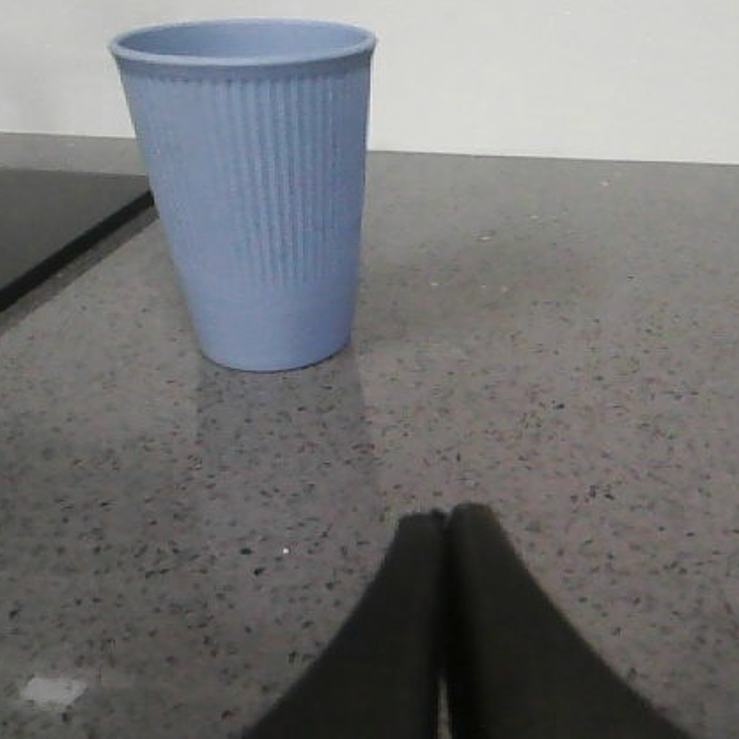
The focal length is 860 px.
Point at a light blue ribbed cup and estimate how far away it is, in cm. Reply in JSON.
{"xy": [248, 108], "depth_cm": 24.8}
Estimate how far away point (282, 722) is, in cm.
6.3
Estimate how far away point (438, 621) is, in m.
0.085
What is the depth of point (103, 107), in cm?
58.0
